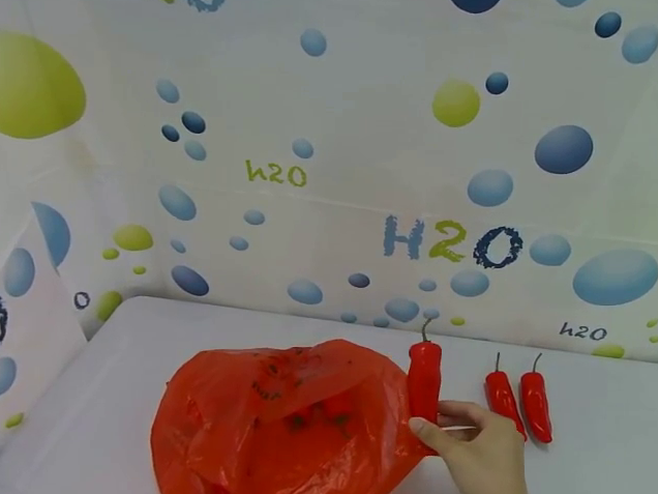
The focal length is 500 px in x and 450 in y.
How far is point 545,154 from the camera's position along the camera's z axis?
0.566 meters

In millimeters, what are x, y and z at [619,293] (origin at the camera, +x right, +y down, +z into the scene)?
(446, 78, 697)

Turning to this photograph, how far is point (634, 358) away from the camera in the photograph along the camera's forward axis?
0.793 metres

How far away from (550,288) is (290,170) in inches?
16.79

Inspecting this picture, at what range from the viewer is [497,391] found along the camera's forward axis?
691mm

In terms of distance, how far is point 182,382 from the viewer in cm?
61.7

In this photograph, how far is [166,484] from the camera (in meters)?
0.573

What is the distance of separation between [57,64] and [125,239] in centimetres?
29.0

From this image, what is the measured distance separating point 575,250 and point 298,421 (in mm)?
458

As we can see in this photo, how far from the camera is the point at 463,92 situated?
536mm

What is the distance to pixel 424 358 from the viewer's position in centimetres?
51.4

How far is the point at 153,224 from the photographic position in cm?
80.1

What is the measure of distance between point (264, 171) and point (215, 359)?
10.46 inches

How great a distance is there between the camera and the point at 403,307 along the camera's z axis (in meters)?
0.805

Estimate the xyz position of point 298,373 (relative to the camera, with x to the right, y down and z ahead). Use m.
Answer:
(-0.036, 0.173, 0.620)

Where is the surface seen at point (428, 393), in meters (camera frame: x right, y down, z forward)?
(0.102, 0.169, 0.499)

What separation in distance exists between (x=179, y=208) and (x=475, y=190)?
0.413 metres
